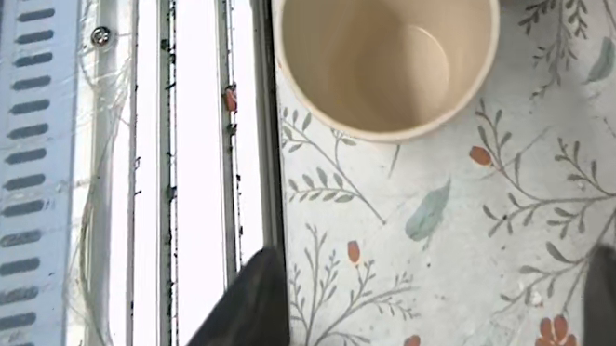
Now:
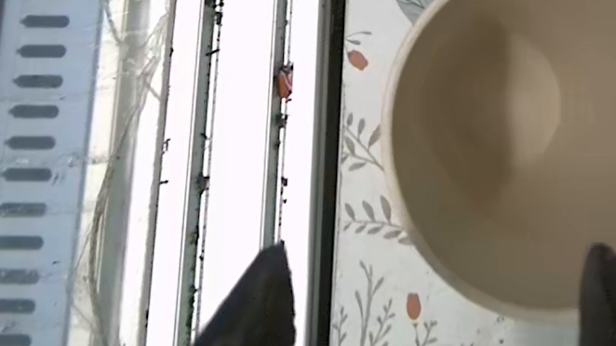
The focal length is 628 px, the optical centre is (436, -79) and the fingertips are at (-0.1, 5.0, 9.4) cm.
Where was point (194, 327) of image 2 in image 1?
[175, 316]
